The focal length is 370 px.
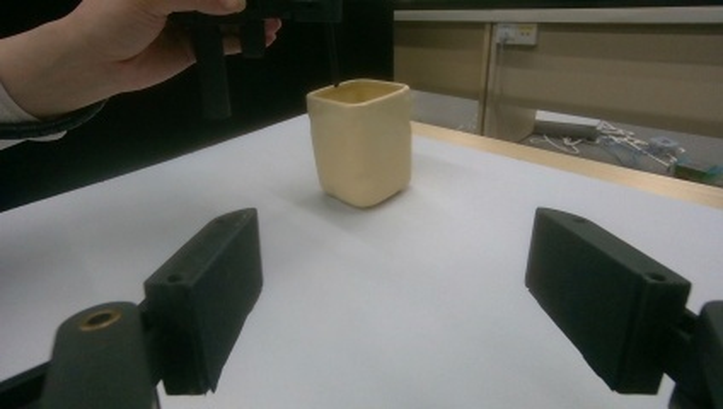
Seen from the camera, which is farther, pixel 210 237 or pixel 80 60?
pixel 80 60

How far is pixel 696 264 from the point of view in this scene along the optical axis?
0.911 ft

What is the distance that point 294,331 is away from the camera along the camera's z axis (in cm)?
25.6

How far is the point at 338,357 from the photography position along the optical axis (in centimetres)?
23.5

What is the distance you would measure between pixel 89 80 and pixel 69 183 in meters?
0.501

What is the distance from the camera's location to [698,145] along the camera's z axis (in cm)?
176.0

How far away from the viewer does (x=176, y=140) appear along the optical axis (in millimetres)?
813

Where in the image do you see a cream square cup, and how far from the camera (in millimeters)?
(362, 142), 340 millimeters

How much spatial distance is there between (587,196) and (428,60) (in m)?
1.635

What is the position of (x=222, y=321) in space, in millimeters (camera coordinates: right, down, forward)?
(-28, 24, 75)

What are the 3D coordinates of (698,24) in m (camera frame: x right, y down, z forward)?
(1.059, -0.564, 1.161)

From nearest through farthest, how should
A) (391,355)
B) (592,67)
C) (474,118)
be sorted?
(391,355) < (592,67) < (474,118)

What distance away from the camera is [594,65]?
4.597 feet

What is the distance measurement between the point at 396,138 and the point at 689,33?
1.394m

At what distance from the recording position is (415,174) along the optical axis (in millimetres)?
444

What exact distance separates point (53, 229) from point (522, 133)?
83.98 inches

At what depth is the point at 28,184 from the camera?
0.623 m

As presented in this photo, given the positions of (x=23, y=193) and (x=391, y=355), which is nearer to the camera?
(x=391, y=355)
